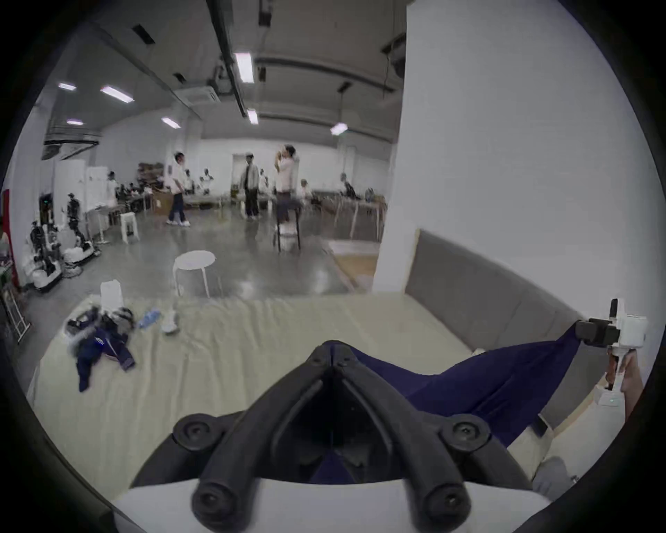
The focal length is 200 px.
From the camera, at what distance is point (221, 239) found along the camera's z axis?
3.221 metres

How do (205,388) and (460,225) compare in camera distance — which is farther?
(460,225)

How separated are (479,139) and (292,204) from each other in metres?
2.540

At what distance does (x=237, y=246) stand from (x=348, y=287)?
200.3 centimetres

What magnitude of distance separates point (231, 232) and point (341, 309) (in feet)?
11.806

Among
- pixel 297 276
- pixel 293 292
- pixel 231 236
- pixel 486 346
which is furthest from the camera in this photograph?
pixel 231 236

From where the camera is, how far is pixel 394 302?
102.9 cm

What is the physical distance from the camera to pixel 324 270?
99.73 inches

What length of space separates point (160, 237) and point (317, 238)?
10.710 feet

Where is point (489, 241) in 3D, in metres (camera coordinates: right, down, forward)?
(0.675, -0.111, 0.673)

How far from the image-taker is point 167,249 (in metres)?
2.455

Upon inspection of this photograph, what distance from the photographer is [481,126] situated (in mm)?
603

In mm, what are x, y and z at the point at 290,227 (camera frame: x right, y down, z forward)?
(-675, -632, 3028)

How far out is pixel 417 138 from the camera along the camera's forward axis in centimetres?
105.6

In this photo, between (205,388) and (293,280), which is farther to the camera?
(293,280)

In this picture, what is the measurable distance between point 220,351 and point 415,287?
1.008 metres

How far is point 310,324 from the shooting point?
77.3 cm

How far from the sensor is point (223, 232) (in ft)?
11.754

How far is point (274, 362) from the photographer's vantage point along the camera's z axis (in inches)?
22.55

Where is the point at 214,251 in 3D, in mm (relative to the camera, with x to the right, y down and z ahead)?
(-1814, -245, 2656)

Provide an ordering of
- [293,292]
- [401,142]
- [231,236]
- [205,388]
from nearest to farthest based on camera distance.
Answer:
[205,388]
[401,142]
[293,292]
[231,236]

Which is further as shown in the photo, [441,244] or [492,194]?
[441,244]

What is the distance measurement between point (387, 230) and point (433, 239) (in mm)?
575
